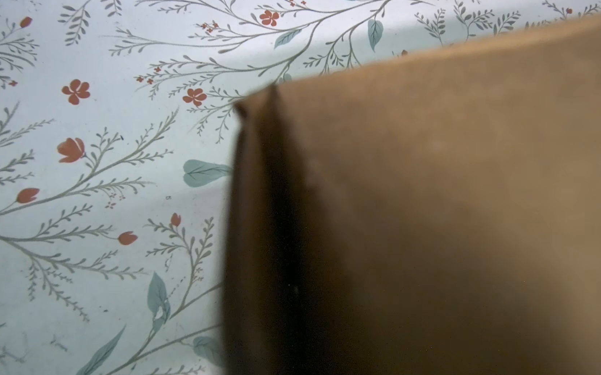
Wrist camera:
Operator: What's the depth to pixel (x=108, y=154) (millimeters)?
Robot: About 159 millimeters.
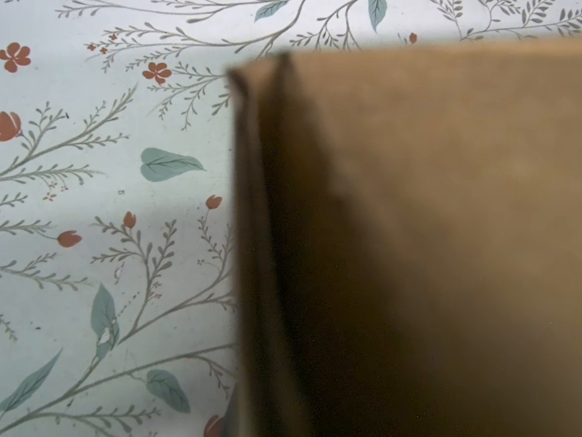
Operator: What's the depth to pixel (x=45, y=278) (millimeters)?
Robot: About 138 millimeters.
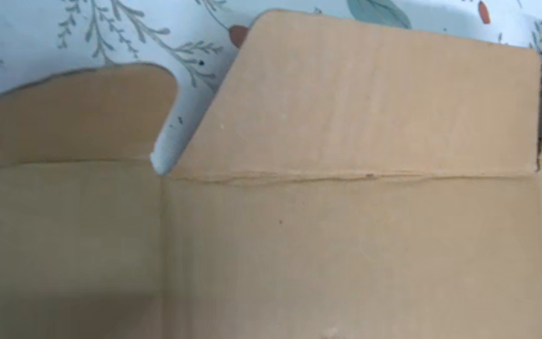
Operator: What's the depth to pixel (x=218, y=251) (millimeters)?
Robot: About 133 millimeters.
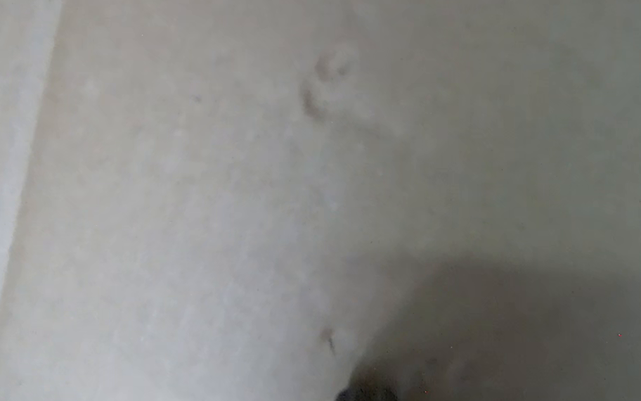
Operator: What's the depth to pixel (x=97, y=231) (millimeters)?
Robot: About 106 millimeters.
